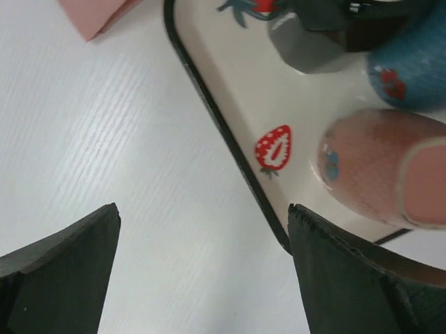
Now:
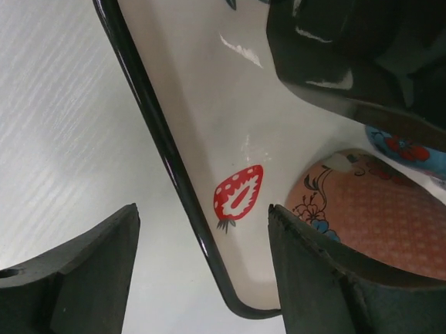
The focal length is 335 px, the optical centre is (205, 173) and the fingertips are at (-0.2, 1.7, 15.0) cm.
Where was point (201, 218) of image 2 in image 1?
[247, 166]
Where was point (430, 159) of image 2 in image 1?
[407, 92]
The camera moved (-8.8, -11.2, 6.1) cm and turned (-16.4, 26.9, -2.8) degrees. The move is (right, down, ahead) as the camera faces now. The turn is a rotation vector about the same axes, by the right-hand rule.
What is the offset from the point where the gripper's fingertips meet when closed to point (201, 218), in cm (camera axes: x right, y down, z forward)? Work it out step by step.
Match in image 1: (247, 166)
Lens distortion: small
With the camera's turn undone = (247, 166) rotated by (16.4, -26.9, 2.8) degrees = (85, 60)
Disparity in y = 60 - 218 = -158 px
Pixels from centre = 60 - 173 = -113 px
Depth = (focal length · move down - pixels from centre · move ahead) / disparity = (335 · (-11.2) - (-113) · 6.1) / (-158) = (-3752 - (-689.3)) / (-158) = -3062.7 / (-158) = 19.4 cm
Right of the camera = (x - centre x) · depth / focal length = (201 - 205) · 19.4 / 335 = -0.2 cm
Down from the camera = (y - centre y) · depth / focal length = (218 - 173) · 19.4 / 335 = 2.6 cm
From the fingertips = (right, down, depth) - fingertips = (-0.2, 2.6, 19.4) - (-0.2, 1.7, 15.0) = (0.0, 0.9, 4.4) cm
Between the fingers? no
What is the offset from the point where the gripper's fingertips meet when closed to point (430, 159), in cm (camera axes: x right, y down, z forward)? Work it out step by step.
Match in image 1: (407, 92)
Lens distortion: small
With the camera's turn undone = (407, 92) rotated by (16.4, -26.9, 2.8) degrees = (245, 7)
Disparity in x = 245 - 430 = -185 px
Pixels from centre = 245 - 205 = 40 px
Depth = (focal length · move right - pixels from centre · move ahead) / disparity = (335 · (-8.8) - 40 · 6.1) / (-185) = (-2948 - 244) / (-185) = -3192 / (-185) = 17.3 cm
Right of the camera = (x - centre x) · depth / focal length = (430 - 205) · 17.3 / 335 = 11.6 cm
Down from the camera = (y - centre y) · depth / focal length = (159 - 173) · 17.3 / 335 = -0.7 cm
From the fingertips = (right, down, depth) - fingertips = (11.6, -0.7, 17.3) - (-0.2, 1.7, 15.0) = (11.8, -2.4, 2.3) cm
Between the fingers? no
